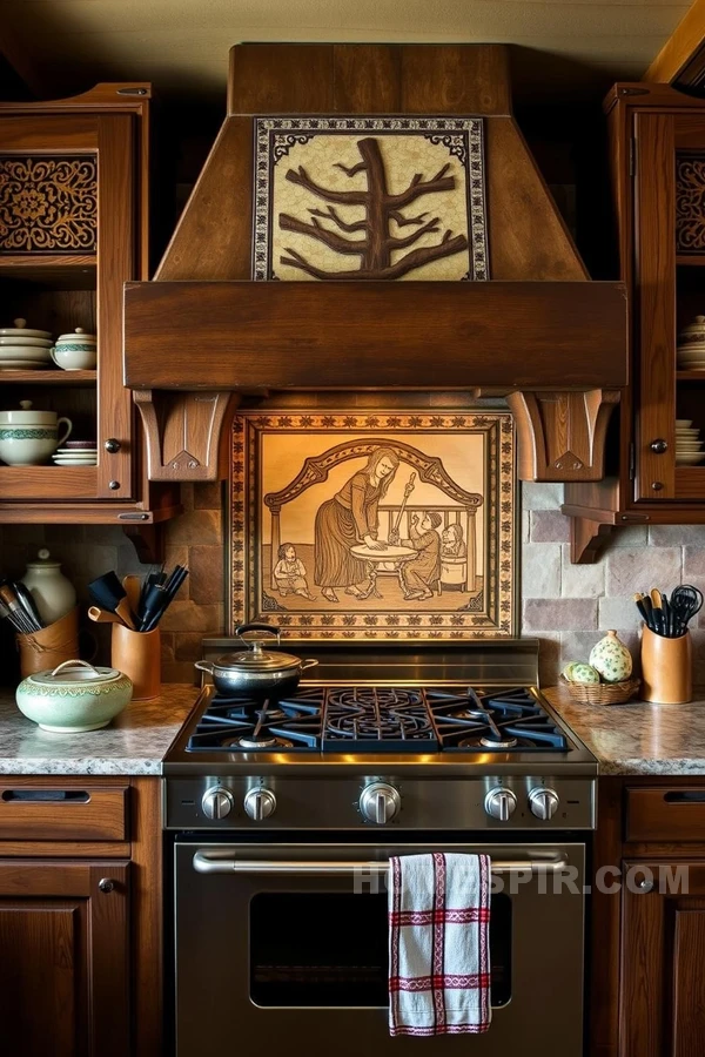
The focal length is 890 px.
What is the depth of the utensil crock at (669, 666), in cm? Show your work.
Edges: (666, 637), (666, 705)
True size ≈ 18.6 cm
Size in the image = 705 − 637 = 68 px
Depth = focal length × true size / size in the image = 890 × 18.6 / 68 = 243.4 cm
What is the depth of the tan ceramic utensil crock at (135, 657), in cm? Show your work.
Edges: (135, 631), (135, 700)
True size ≈ 18.6 cm
Size in the image = 700 − 631 = 69 px
Depth = focal length × true size / size in the image = 890 × 18.6 / 69 = 239.9 cm
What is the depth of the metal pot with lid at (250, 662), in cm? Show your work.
Edges: (215, 688), (279, 629)
True size ≈ 22.4 cm
Size in the image = √((279 − 215)² + (688 − 629)²) = 87 px
Depth = focal length × true size / size in the image = 890 × 22.4 / 87 = 229.1 cm
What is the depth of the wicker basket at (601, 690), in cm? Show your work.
Edges: (567, 692), (639, 691)
True size ≈ 19.5 cm
Size in the image = √((639 − 567)² + (692 − 691)²) = 72 px
Depth = focal length × true size / size in the image = 890 × 19.5 / 72 = 241.0 cm
